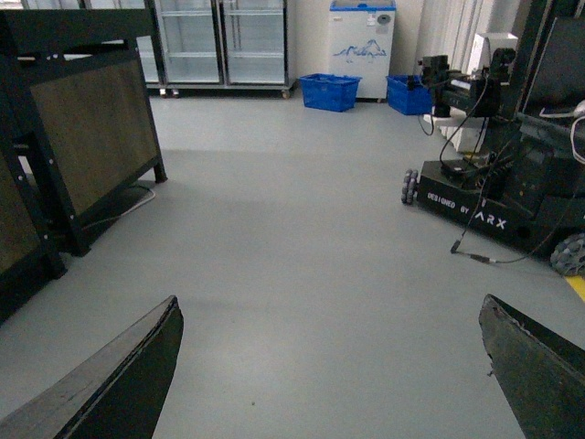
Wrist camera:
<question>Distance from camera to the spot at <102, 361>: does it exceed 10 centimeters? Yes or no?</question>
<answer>no</answer>
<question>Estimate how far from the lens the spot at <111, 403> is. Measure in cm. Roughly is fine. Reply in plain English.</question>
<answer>It's roughly 7 centimeters from the lens.</answer>
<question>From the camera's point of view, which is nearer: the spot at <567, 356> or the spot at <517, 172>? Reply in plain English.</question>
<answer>Going with the spot at <567, 356>.</answer>
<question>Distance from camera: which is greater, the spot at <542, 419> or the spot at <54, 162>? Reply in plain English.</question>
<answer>That would be the spot at <54, 162>.</answer>
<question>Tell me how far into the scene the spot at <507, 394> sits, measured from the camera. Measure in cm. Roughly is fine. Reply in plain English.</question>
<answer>Roughly 9 centimeters.</answer>
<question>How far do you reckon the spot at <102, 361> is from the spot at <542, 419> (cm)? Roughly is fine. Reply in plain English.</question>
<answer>Roughly 9 centimeters.</answer>
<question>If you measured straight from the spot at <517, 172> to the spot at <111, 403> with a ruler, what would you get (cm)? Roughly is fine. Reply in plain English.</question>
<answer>My estimate is 129 centimeters.</answer>
